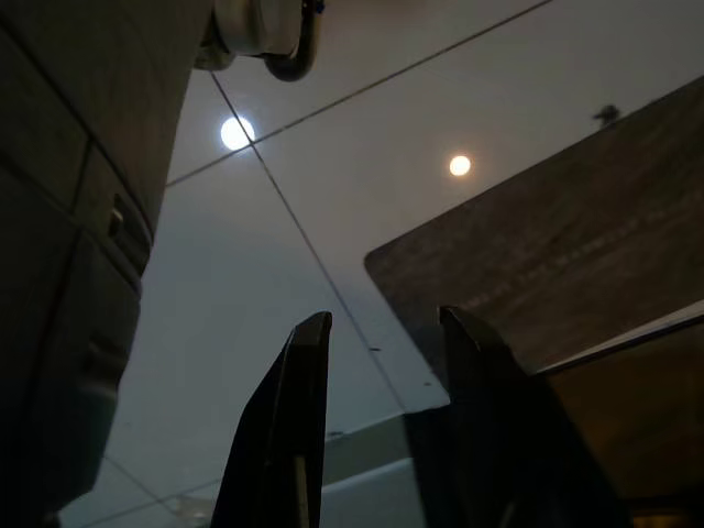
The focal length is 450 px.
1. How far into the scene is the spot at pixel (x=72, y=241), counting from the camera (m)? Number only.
0.087
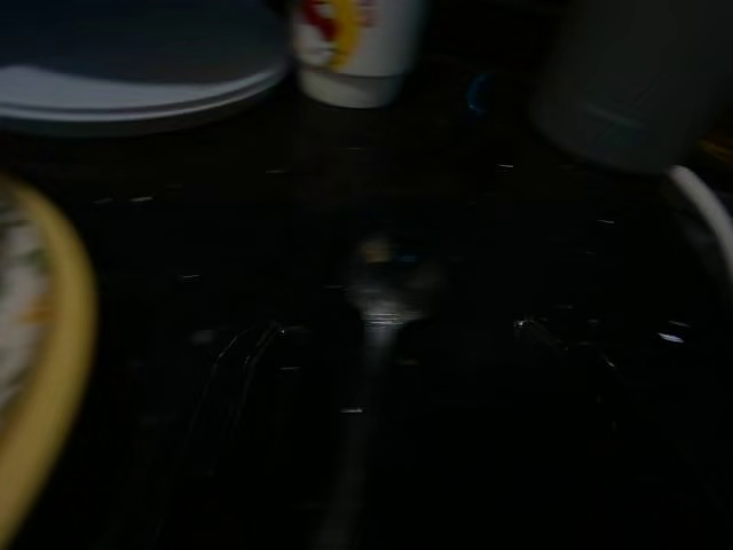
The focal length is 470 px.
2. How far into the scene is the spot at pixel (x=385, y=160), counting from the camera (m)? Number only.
0.271
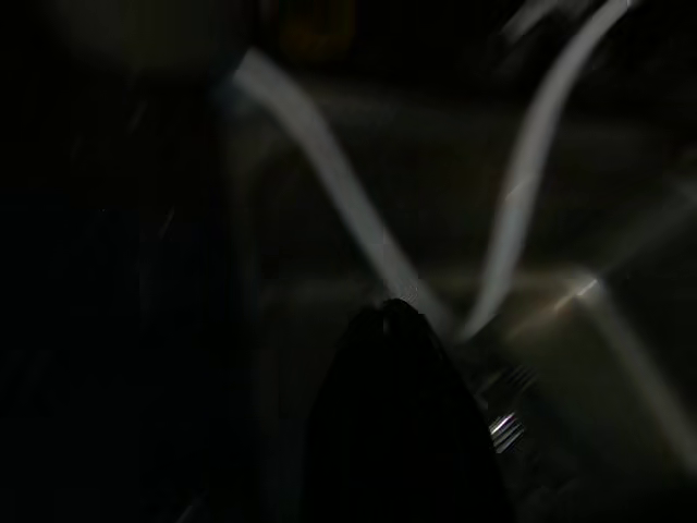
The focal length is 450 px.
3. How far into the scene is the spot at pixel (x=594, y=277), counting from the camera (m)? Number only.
0.565
